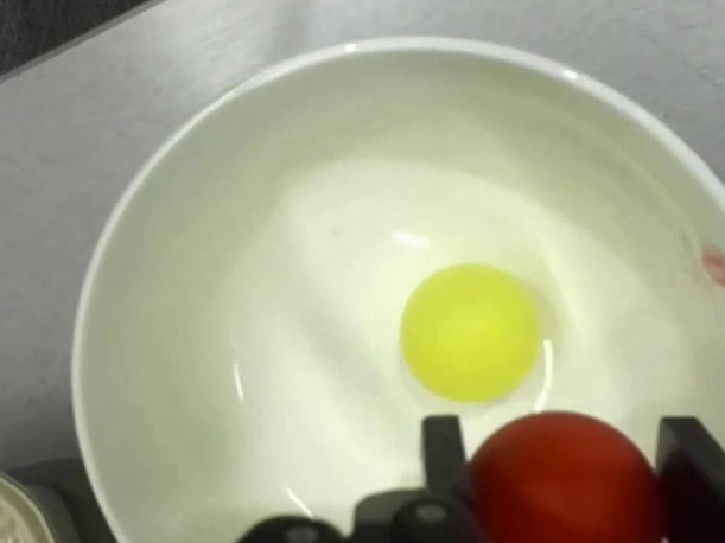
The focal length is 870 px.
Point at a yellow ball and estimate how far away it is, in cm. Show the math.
Position in the image: (469, 334)
Opposite edges: (400, 333), (541, 333)
Apparent size = 541 − 400 = 141 px
Real size ≈ 4.1 cm
Distance from the camera = focal length × real size ÷ apparent size = 870 × 4.1 ÷ 141 = 25.3 cm
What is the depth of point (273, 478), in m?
0.282
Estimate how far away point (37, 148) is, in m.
0.295
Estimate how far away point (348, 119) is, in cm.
23.0
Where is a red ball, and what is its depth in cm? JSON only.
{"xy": [565, 517], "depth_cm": 15.6}
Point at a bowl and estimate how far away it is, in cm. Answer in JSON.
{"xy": [202, 275], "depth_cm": 26.0}
